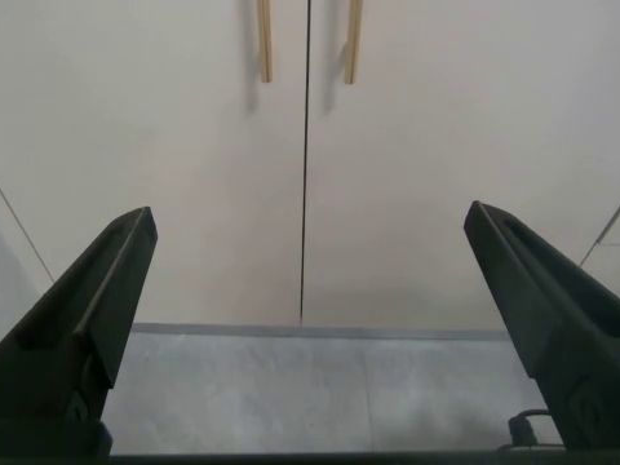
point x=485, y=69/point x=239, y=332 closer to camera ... Point x=485, y=69
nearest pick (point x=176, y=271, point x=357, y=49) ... Point x=357, y=49
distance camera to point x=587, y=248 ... 59 cm
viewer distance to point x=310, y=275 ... 60 cm
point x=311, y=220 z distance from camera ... 53 cm
